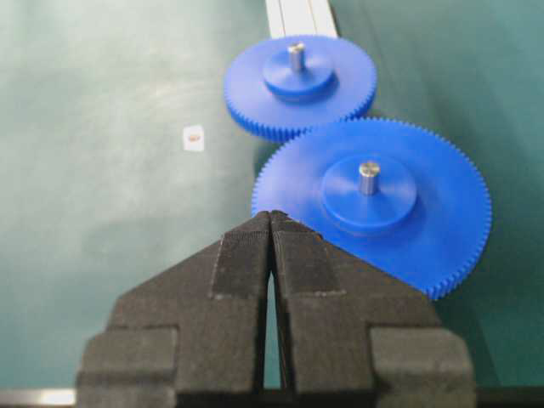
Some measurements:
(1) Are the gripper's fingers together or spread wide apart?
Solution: together
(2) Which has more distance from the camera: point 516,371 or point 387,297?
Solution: point 516,371
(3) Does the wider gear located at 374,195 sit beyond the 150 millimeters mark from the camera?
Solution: yes
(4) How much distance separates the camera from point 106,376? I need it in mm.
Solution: 77 millimeters
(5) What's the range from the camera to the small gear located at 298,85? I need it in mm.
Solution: 420 millimeters
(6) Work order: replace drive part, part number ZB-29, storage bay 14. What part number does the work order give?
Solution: The part number is ZB-29.
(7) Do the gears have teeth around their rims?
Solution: yes, they do
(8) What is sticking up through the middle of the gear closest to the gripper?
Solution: a metal shaft
